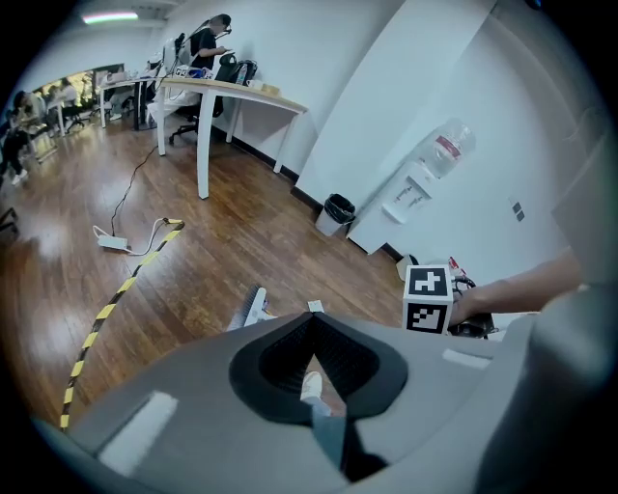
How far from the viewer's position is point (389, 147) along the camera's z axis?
85.0cm

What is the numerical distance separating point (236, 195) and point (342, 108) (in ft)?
3.440

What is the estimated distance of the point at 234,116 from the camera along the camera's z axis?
1365 millimetres

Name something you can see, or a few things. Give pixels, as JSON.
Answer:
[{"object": "white wall", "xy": [357, 87]}, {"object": "long white bench", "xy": [231, 91]}, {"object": "water dispenser", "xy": [423, 182]}]

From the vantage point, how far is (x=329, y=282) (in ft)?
3.145

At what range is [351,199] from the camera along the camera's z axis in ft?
3.893

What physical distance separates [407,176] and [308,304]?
107.3 cm

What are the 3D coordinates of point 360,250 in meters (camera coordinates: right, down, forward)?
(0.486, 0.075, 1.341)

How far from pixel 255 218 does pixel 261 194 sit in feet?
1.043

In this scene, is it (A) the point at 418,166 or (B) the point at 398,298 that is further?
(B) the point at 398,298

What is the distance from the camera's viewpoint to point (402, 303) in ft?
3.763

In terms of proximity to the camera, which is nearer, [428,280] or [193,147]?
[428,280]

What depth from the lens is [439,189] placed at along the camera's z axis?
3.220ft

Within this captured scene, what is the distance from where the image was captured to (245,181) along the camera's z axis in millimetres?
1225

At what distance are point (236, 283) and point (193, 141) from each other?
1905 mm

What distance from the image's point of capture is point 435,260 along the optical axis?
4.173 ft

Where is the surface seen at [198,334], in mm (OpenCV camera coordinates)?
(-474, 393, 472)

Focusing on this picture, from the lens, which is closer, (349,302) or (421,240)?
(349,302)
